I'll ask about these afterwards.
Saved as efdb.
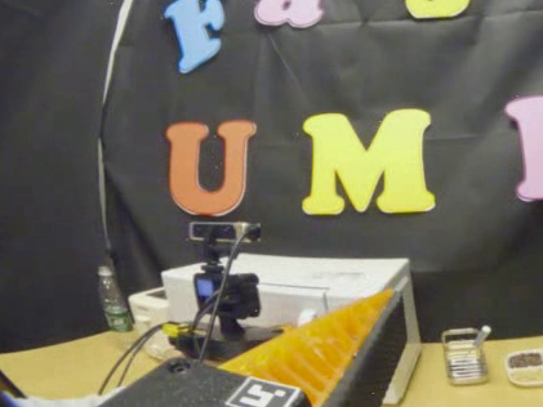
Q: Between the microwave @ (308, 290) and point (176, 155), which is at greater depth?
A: point (176, 155)
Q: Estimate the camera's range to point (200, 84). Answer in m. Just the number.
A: 1.29
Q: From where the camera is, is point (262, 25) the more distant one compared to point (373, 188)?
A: Yes
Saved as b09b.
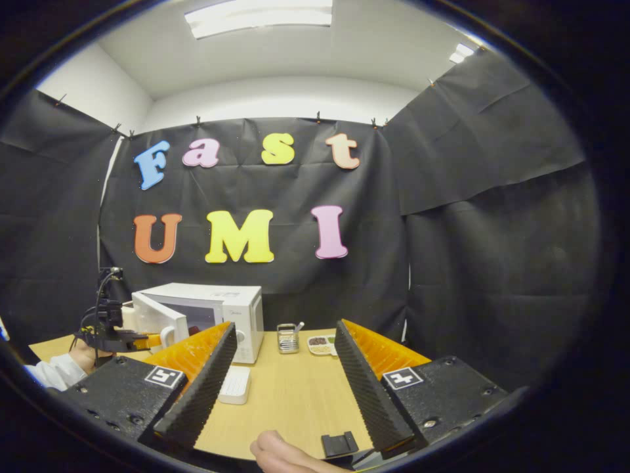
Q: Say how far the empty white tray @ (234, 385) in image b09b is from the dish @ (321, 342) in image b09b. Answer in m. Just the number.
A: 0.42
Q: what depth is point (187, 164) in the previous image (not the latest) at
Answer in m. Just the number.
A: 1.28
